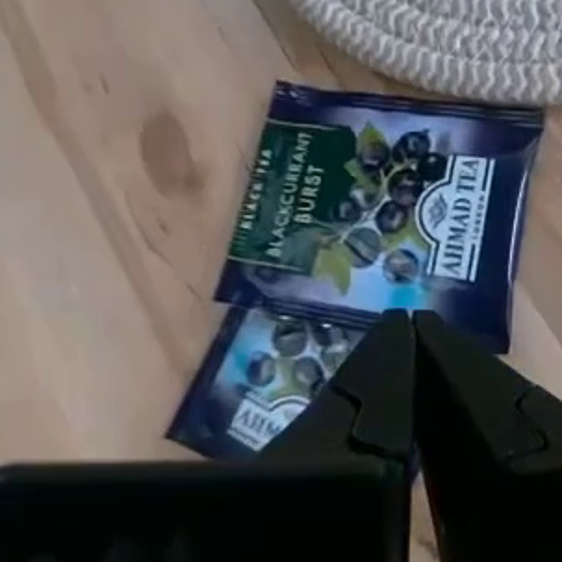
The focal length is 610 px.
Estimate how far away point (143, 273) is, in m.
0.18
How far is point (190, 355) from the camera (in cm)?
16.8
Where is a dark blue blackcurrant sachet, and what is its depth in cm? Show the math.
Position in the image: (381, 210)
Opposite edges: (247, 188), (522, 231)
Size in the image = √((522 - 247)² + (231 - 188)²) = 278 px
Actual size ≈ 7.5 cm
Distance = focal length · actual size / size in the image = 610 · 7.5 / 278 = 16.5 cm
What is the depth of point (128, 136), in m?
0.19
